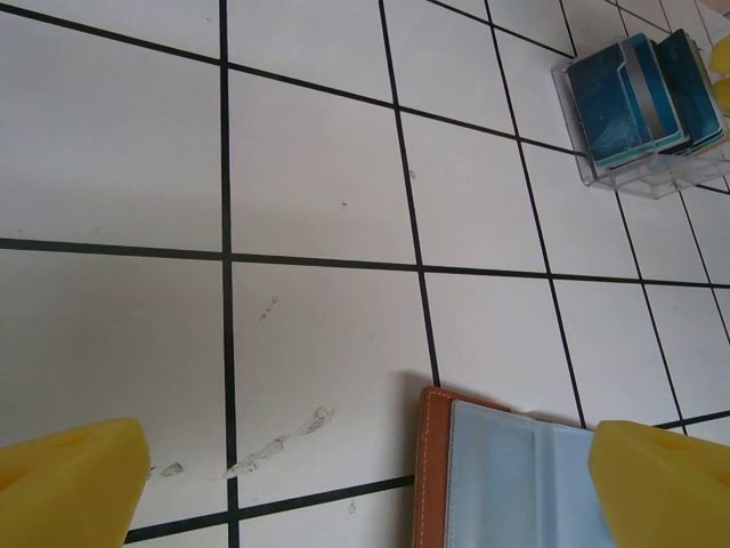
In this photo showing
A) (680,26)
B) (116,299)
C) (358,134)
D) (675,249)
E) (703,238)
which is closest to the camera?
(116,299)

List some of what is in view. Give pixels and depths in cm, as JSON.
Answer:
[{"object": "card holder", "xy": [513, 481], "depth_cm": 21.1}]

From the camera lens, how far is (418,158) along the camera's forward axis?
26.1 cm

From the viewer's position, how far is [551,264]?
0.289 m

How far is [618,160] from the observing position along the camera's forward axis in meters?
0.329

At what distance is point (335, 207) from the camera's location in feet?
0.736

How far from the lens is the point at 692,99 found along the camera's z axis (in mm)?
324

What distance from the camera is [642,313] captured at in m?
0.321

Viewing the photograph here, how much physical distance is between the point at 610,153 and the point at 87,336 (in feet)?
1.149

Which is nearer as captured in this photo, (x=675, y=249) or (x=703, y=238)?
(x=675, y=249)

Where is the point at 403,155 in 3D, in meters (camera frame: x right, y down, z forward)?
(0.023, -0.069, 0.256)

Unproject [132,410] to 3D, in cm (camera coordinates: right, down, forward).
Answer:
(-8.1, 4.7, 15.8)

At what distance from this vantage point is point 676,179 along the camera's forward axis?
0.362m

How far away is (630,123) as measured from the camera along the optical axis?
1.066 feet

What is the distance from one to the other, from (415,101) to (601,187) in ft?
0.560

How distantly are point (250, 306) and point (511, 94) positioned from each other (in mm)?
252

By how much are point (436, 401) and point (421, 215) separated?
4.04 inches

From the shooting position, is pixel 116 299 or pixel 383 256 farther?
pixel 383 256
